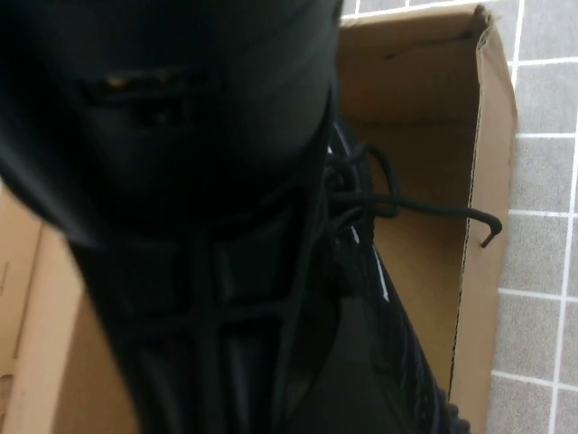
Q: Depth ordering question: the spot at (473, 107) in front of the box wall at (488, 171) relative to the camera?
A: no
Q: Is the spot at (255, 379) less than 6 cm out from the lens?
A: no
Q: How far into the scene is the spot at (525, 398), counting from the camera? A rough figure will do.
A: Around 32 cm.
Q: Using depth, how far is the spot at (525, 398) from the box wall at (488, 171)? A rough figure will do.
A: That's roughly 14 cm.
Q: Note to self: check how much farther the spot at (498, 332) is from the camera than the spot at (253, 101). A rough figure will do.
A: Depth difference is 27 cm.
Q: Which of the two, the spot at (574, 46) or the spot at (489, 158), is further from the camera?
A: the spot at (574, 46)
